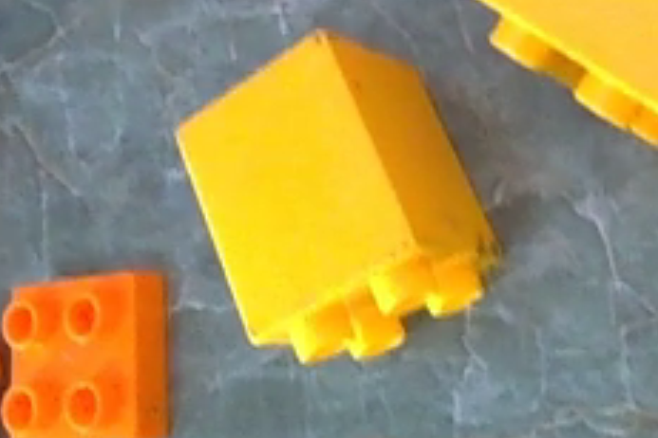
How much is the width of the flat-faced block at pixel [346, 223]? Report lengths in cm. Something like 4.2 centimetres.
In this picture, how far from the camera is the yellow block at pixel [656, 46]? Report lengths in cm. Depth: 14.7 centimetres.
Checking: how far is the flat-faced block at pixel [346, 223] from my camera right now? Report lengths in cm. Depth: 16.3 centimetres.
